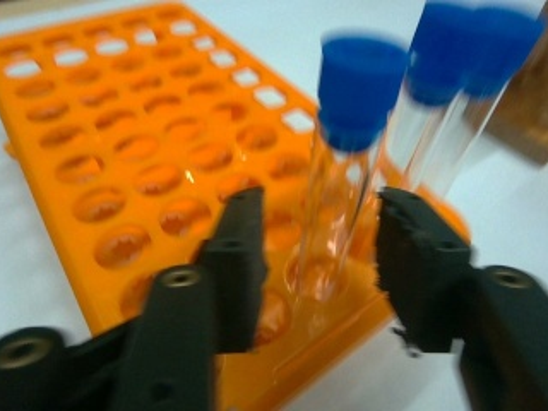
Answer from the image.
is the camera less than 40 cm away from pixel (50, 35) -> yep
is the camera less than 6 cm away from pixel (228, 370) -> nope
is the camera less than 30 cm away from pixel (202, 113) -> yep
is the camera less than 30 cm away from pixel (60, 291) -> yep
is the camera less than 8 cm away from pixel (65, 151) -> nope
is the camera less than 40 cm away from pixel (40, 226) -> yep
